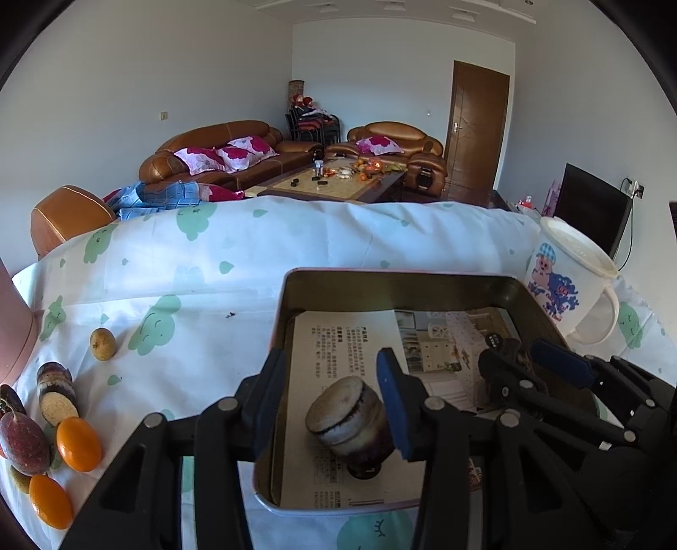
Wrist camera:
Of the cloth at 202,288 and the striped cane cylinder at 345,417, the more distant from the viewpoint is the cloth.
Of the surface at 525,168 and the surface at 508,191, the more distant from the viewpoint is the surface at 508,191.
Of the surface at 374,136 and the surface at 459,418, the more distant from the viewpoint is the surface at 374,136.
Of the surface at 257,78 and the surface at 281,104, the more distant from the viewpoint is the surface at 281,104.
From the viewpoint of this photo, the surface at 157,109 is 1.67 m away.
Between the cloth at 202,288 and the striped cane cylinder at 345,417, the distance is 0.18 m.
The direct distance between the surface at 459,418 and the surface at 257,78 works out to 4.18 m.
